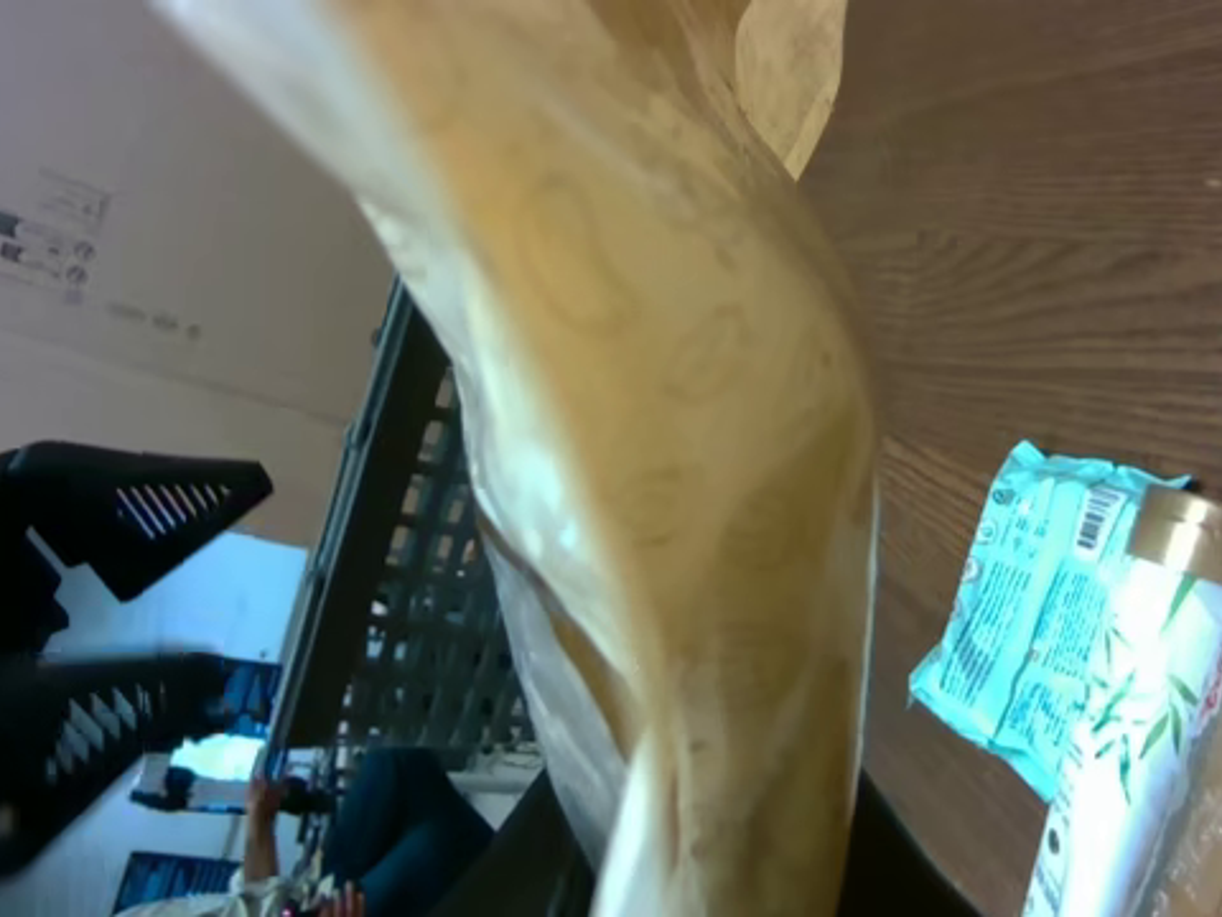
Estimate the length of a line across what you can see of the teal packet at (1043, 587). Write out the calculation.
True size ~ 12.7 cm
Endpoints: (977, 743), (1099, 459)
Size in the image = sqrt((1099 - 977)**2 + (743 - 459)**2) = 309 px
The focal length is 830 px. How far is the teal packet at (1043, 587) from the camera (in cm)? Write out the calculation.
Depth = focal length * true size / size in the image = 830 * 12.7 / 309 = 34.1 cm
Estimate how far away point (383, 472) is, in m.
0.592
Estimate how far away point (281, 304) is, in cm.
94.1
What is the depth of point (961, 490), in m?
0.428
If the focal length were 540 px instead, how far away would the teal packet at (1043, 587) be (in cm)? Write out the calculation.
Depth = focal length * true size / size in the image = 540 * 12.7 / 309 = 22.2 cm
